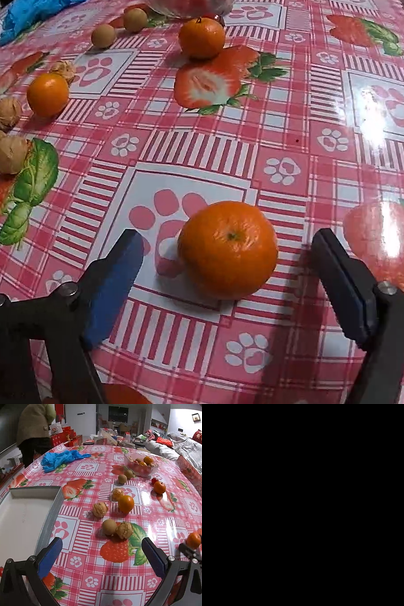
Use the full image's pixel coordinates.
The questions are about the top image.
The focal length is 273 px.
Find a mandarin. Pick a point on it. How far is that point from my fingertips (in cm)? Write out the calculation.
Where the fingertips would meet: at (228, 238), depth ≈ 12.9 cm
Mandarin: at (228, 249), depth ≈ 9.0 cm
Forward = object depth - fingertip depth = 9.0 - 12.9 = -3.9 cm
Right of the fingertips ≈ 0.0 cm
Down from the fingertips ≈ -0.7 cm
Distance = sqrt(forward^2 + right^2 + down^2) = sqrt((-3.9)^2 + 0.0^2 + (-0.7)^2) = 4.0 cm
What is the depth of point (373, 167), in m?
0.145
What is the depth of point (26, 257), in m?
0.120
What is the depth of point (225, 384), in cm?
8.6
